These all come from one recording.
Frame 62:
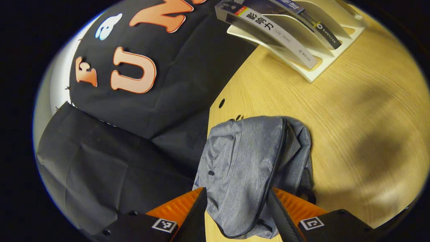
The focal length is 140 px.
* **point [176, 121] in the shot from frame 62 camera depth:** 35.2 inches
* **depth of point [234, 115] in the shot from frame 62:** 19.3 inches
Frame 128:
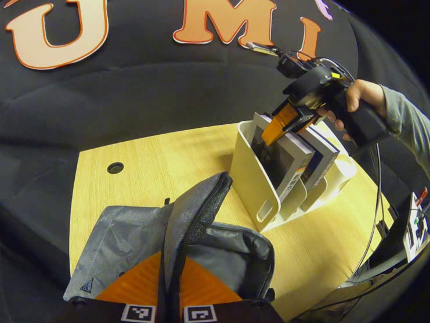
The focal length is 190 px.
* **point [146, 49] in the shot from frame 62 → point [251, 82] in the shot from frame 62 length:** 22.0 inches
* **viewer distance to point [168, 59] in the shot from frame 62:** 23.5 inches
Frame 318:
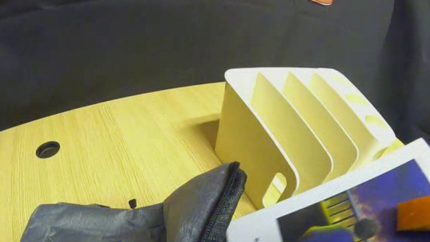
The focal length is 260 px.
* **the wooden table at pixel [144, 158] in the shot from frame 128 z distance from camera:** 22.8 inches
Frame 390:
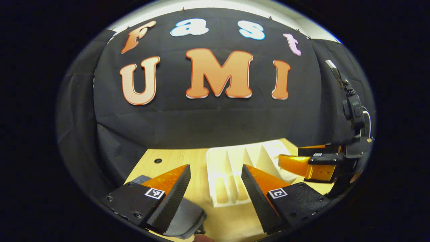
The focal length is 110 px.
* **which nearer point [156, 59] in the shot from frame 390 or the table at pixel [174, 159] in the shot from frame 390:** Point [156, 59] in the shot from frame 390
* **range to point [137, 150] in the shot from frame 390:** 26.3 inches
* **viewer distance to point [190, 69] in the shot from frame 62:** 25.8 inches
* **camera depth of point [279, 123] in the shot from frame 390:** 27.6 inches
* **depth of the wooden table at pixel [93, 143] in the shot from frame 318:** 19.7 inches
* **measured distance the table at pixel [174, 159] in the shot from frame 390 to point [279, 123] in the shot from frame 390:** 30.9 inches
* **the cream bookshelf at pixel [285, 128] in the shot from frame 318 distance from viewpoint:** 18.1 inches
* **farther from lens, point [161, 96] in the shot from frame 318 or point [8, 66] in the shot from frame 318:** Point [161, 96] in the shot from frame 318
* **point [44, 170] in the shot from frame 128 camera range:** 19.6 inches
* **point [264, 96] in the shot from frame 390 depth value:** 23.1 inches
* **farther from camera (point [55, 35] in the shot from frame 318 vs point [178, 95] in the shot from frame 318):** Point [178, 95] in the shot from frame 318
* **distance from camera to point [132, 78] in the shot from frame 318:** 25.0 inches
